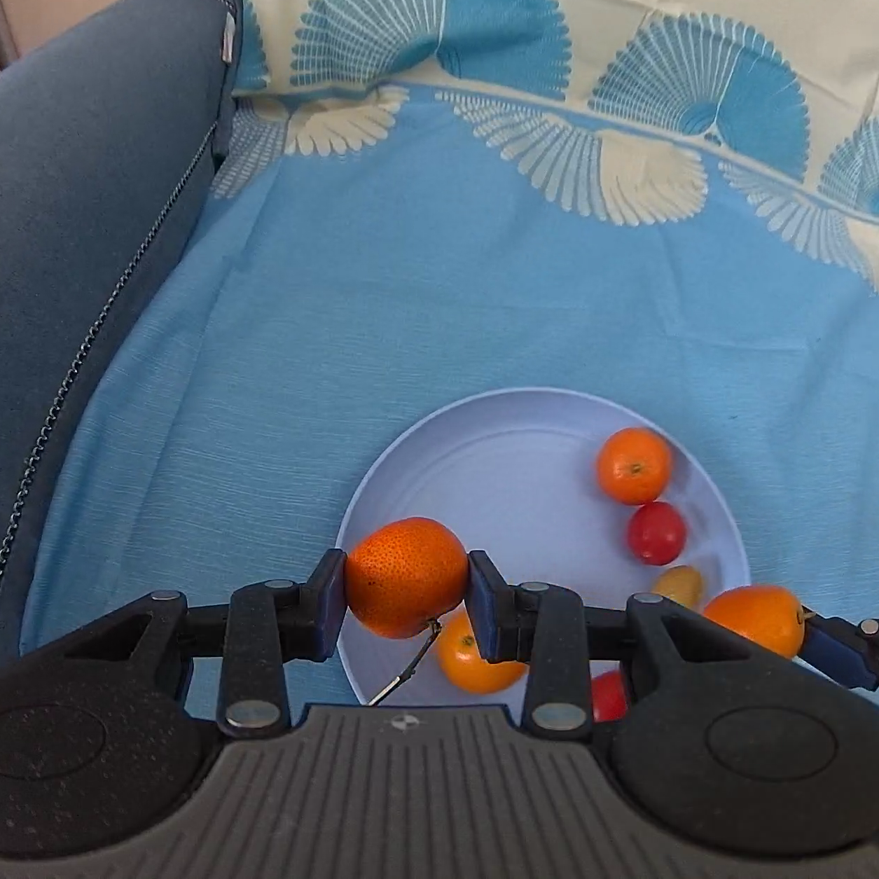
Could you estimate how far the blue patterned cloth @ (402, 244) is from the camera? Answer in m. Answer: 0.320 m
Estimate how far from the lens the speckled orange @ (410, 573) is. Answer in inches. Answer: 5.0 in
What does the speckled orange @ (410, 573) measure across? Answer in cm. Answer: 3.3 cm
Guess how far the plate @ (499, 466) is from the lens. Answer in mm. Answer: 244 mm
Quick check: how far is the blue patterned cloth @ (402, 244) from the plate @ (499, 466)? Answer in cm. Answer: 16.4 cm
